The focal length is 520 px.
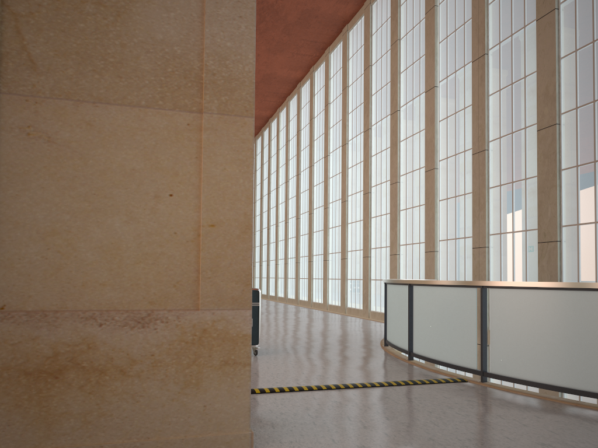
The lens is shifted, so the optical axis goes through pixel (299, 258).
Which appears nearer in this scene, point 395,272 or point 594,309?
point 594,309

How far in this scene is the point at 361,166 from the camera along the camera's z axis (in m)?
29.4

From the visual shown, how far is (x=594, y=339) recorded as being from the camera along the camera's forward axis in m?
7.36

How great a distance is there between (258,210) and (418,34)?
33.9 meters

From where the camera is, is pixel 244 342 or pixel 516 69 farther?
pixel 516 69

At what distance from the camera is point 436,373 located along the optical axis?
9.87 metres

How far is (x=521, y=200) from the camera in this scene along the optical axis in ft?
55.6

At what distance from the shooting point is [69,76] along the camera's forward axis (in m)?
5.08

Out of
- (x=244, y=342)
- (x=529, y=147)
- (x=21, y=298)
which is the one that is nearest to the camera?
(x=21, y=298)

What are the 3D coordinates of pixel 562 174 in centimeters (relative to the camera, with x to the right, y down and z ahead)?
(779, -248, 1530)

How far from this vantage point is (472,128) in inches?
761

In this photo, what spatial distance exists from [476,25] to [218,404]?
18691 mm

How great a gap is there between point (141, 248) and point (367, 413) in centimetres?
370

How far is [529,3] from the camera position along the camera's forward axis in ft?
55.0

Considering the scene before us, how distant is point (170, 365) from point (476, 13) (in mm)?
19004

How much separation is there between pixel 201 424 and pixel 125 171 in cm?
270

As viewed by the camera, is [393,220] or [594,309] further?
[393,220]

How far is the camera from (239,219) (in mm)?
5495

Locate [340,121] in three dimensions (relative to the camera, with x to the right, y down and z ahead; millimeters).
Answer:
(2647, -8684, 32766)

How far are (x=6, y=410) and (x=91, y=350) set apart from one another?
0.90 meters

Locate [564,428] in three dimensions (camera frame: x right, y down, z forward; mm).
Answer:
(3221, 2073, 6271)

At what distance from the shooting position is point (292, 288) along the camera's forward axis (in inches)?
1671

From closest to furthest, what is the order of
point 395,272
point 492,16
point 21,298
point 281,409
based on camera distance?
point 21,298 → point 281,409 → point 492,16 → point 395,272
